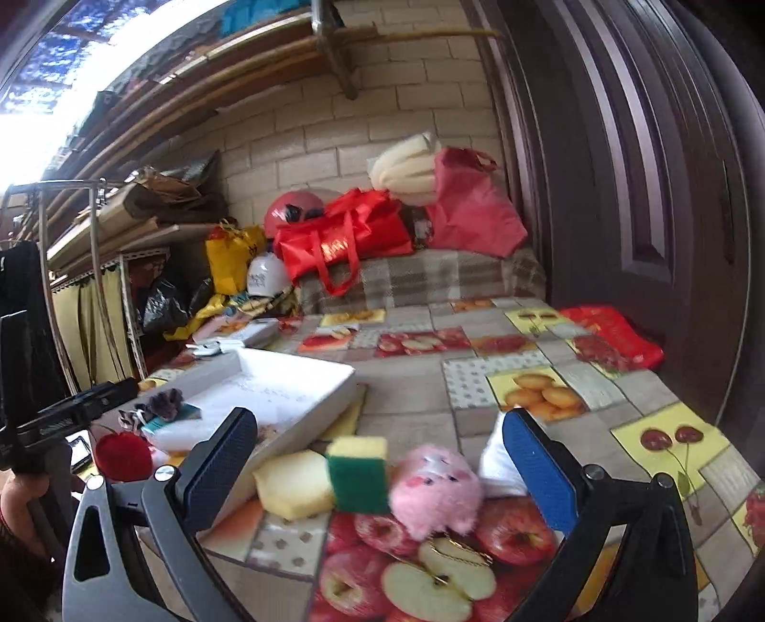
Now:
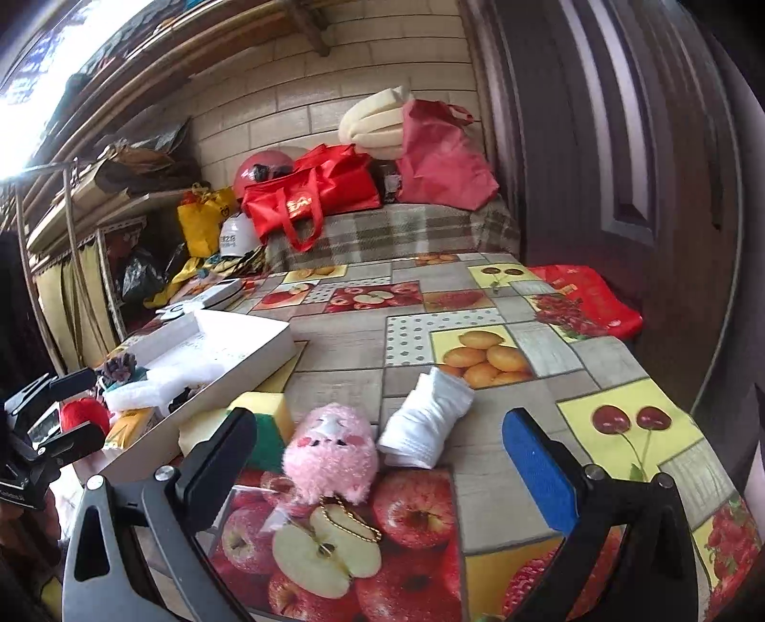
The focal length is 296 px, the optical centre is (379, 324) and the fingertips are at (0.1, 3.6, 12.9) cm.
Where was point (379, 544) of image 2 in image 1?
[491, 567]
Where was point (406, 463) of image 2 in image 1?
[503, 493]
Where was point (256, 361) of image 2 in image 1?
[328, 405]
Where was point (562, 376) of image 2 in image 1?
[610, 408]
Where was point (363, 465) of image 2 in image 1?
[475, 497]
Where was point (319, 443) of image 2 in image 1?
[433, 481]
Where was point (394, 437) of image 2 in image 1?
[493, 469]
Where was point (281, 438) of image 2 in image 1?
[386, 480]
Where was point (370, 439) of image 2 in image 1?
[473, 474]
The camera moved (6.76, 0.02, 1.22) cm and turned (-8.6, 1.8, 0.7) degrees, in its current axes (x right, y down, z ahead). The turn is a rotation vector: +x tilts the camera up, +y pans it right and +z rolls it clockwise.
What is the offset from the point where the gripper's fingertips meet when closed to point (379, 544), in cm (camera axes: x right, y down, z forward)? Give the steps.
Match in image 1: (491, 567)
Lens distortion: too large to triangulate
Depth ≈ 13.9 cm
Right of the camera ≈ 0.0 cm
Down from the camera ≈ 13.0 cm
From the fingertips = (right, down, depth) − fingertips = (0.0, 13.0, 13.9) − (0.1, 3.6, 12.9) = (-0.1, 9.4, 1.0) cm
If I closed now, would that point be between the fingertips? no
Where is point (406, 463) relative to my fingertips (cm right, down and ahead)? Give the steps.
Match in image 1: (503, 493)
Lens distortion: too large to triangulate
Depth ≈ 18.8 cm
Right of the camera ≈ 1.9 cm
Down from the camera ≈ 9.6 cm
From the fingertips = (right, down, depth) − fingertips = (1.9, 9.6, 18.8) − (0.1, 3.6, 12.9) = (1.8, 6.0, 5.9) cm
If I closed now, would that point be between the fingertips? no
